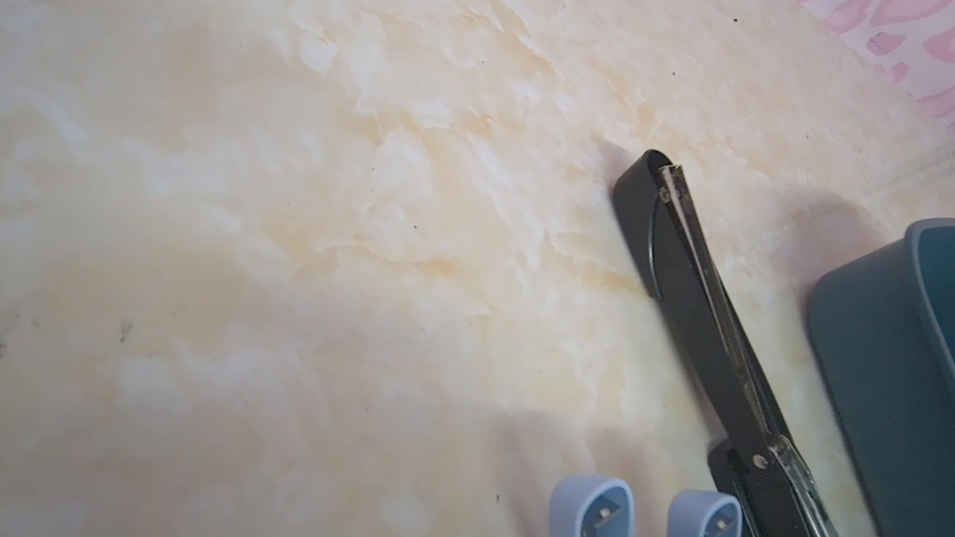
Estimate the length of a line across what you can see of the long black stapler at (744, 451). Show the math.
True span ≈ 3.9 cm
Endpoints: (710, 467), (788, 432)
Span in the image = √((788 − 710)² + (467 − 432)²) = 85 px
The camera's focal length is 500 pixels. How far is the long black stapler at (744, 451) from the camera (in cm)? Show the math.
Distance = focal length × true span / span in the image = 500 × 3.9 / 85 = 22.9 cm
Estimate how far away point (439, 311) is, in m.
0.190
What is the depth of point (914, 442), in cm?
26.5
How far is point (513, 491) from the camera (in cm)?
18.4
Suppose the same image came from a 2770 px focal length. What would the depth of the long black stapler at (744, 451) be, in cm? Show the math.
Distance = focal length × true span / span in the image = 2770 × 3.9 / 85 = 127.1 cm
